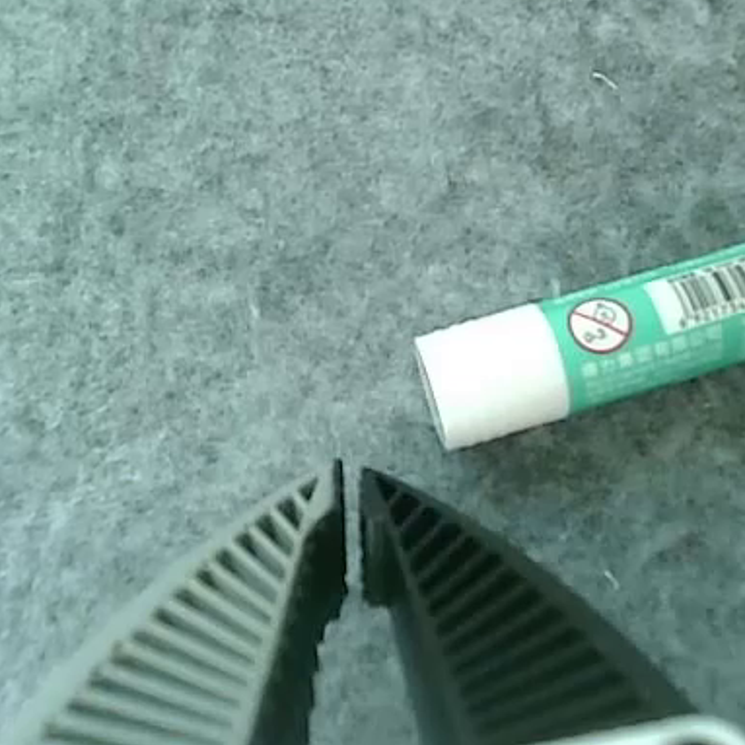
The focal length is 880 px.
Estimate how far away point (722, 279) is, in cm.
14.0
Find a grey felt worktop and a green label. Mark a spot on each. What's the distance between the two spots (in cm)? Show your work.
Grey felt worktop: at (88, 172), depth ≈ 16.7 cm
Green label: at (668, 325), depth ≈ 13.9 cm
Gap in the image plane ≈ 10.6 cm
Depth gap = 16.7 - 13.9 = 2.8 cm
Total distance = sqrt(gap in the image plane^2 + depth gap^2) = sqrt(10.6^2 + 2.8^2) = 11.0 cm
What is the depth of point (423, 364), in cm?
14.1
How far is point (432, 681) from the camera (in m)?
0.09
